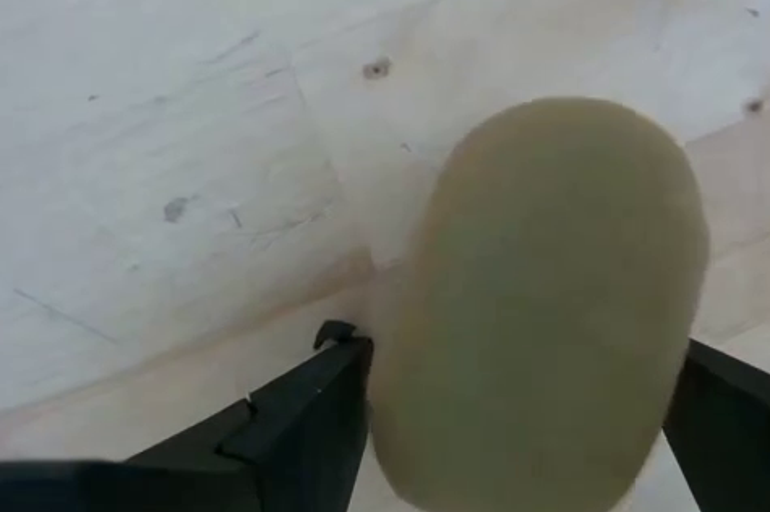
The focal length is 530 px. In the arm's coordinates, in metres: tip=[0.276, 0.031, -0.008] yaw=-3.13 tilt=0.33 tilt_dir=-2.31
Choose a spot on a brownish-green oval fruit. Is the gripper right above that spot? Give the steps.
Brownish-green oval fruit: pixel (539, 310)
Where the gripper would land: (506, 347)
Offset right in the picture ≈ -0.005 m, ignoring height (the point only appears right of the landing spot because of the viewpoint)
Offset up in the picture ≈ 0.014 m
Picture right, in the arm's axes = (cos(yaw), sin(yaw)) = (cos(-3.13), sin(-3.13)) = (-1.000, -0.012)
Picture up, in the arm's axes = (-sin(yaw), cos(yaw)) = (0.012, -1.000)
Move = offset right × picture right + offset up × picture up = -0.005 × (-1.000, -0.012) + 0.014 × (0.012, -1.000) = (0.005, -0.014) m
New position = tip + move = (0.276, 0.031) + (0.005, -0.014) = (0.281, 0.017) m
Distance to move = √(0.005² + (-0.014)²) = 0.015 m
Lined up (within 0.02 m)? 0.015 < 0.02, so yes
